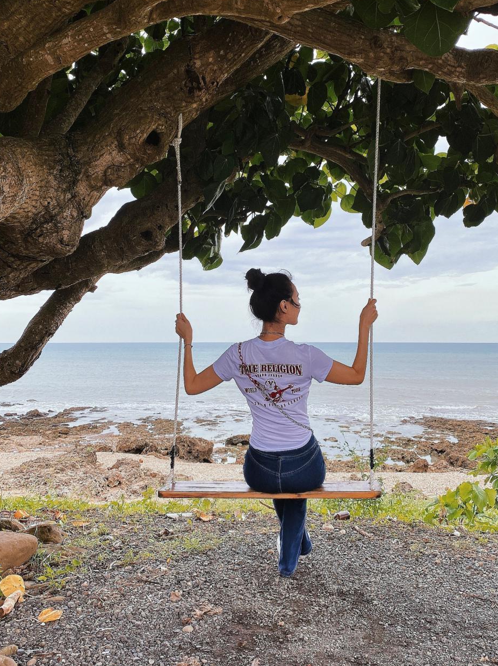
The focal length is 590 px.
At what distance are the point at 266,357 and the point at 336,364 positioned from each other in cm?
34

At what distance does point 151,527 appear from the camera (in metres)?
4.01

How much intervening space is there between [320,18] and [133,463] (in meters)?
7.69

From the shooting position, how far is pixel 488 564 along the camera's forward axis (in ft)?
10.8

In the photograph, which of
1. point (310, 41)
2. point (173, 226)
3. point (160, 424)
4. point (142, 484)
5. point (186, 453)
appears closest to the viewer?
point (310, 41)

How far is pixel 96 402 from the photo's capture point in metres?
23.6

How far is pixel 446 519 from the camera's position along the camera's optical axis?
438 centimetres

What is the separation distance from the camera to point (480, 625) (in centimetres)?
261

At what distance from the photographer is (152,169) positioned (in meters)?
3.96

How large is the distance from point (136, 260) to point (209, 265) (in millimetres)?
557

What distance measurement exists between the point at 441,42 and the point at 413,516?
11.1ft

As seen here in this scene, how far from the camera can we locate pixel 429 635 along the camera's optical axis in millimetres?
2529

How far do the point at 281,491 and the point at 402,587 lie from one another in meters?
0.88

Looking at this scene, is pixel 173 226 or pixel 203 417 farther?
pixel 203 417

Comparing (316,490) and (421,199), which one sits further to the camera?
(421,199)

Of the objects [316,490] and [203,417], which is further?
[203,417]

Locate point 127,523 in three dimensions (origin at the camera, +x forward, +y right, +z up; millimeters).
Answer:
(4136, -829, -1303)

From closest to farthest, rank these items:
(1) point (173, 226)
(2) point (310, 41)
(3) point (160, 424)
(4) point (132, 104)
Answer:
(2) point (310, 41) < (4) point (132, 104) < (1) point (173, 226) < (3) point (160, 424)

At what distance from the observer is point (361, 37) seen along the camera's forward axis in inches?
97.5

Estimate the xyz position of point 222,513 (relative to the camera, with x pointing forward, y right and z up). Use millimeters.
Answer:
(4411, -194, -1333)

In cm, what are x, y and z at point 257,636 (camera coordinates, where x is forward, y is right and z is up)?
(253, 4, -128)

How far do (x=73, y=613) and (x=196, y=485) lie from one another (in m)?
0.76

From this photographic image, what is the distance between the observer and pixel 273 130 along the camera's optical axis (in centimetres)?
332
